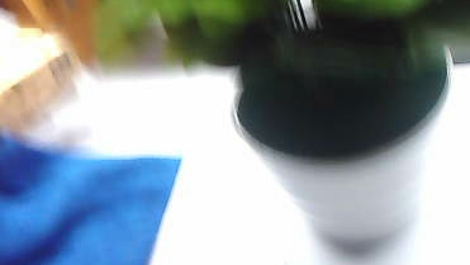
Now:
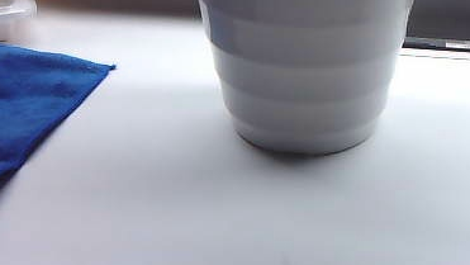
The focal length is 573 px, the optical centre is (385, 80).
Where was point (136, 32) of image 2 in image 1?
[193, 93]
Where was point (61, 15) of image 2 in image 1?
[124, 80]
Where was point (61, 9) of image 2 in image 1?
[122, 71]
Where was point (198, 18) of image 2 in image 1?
hidden
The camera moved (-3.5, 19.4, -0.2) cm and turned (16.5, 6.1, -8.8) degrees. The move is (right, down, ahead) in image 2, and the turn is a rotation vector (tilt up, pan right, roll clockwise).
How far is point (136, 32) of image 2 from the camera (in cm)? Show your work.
In image 1: (193, 93)
Lens distortion: small
Without the rotation = (193, 93) rotated by (-16.5, -6.1, 8.8) degrees = (99, 230)
Disparity in y = 230 - 32 = 198 px
Pixels from centre = 230 - 80 = 150 px
Depth = (focal length × move down - pixels from centre × move ahead) / disparity = (573 × 19.4 - 150 × (-0.2)) / 198 = (11116.2 - (-30)) / 198 = 11146.2 / 198 = 56.3 cm
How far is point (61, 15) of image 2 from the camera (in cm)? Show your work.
In image 1: (124, 80)
Lens distortion: small
Without the rotation = (124, 80) rotated by (-16.5, -6.1, 8.8) degrees = (26, 204)
Disparity in y = 204 - 15 = 189 px
Pixels from centre = 204 - 80 = 124 px
Depth = (focal length × move down - pixels from centre × move ahead) / disparity = (573 × 19.4 - 124 × (-0.2)) / 189 = (11116.2 - (-24.8)) / 189 = 11141 / 189 = 58.9 cm
